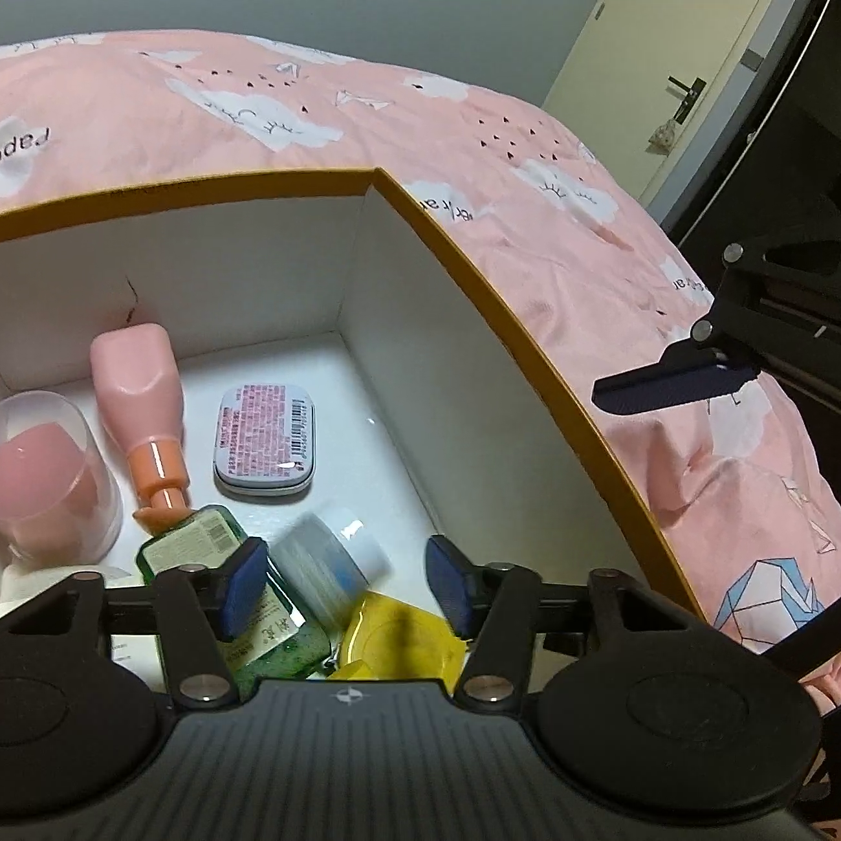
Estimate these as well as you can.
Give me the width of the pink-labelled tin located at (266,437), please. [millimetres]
The pink-labelled tin located at (266,437) is roughly 48 mm across.
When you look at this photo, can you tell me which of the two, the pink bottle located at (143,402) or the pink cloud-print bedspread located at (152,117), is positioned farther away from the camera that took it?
Of the pink bottle located at (143,402) and the pink cloud-print bedspread located at (152,117), the one sitting further away is the pink cloud-print bedspread.
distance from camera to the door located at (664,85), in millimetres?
Seen from the camera, the door located at (664,85) lies at a depth of 1329 mm.
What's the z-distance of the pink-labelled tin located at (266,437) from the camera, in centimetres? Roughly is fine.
The camera is separated from the pink-labelled tin located at (266,437) by 23 cm.
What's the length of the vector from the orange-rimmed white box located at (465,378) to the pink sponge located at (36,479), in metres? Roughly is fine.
The real-world distance between the orange-rimmed white box located at (465,378) and the pink sponge located at (36,479) is approximately 0.18 m.
